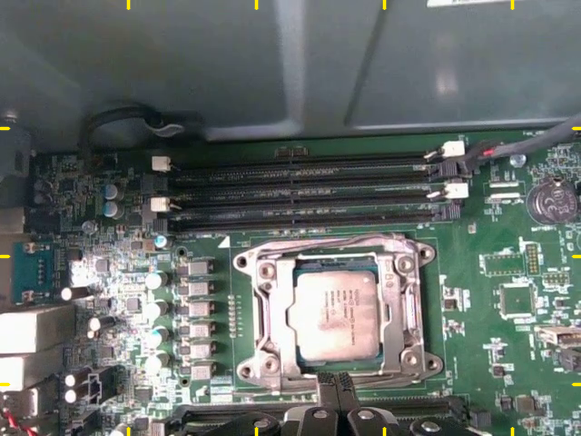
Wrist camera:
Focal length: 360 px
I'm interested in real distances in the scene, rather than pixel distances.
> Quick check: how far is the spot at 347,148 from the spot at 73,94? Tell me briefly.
Close to 12.5 cm.
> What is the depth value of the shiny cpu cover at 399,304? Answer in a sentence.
I'd estimate 17.5 cm.
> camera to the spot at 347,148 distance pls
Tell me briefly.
About 18.8 cm from the camera.
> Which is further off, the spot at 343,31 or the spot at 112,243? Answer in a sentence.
The spot at 112,243 is more distant.
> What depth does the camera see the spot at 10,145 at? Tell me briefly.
Looks like 14.7 cm.
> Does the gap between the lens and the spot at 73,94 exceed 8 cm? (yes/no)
yes
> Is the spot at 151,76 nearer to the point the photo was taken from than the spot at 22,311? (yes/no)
yes
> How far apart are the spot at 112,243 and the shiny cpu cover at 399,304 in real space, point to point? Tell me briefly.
Estimated: 15.1 cm.
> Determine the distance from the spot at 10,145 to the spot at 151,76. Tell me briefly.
~7.2 cm
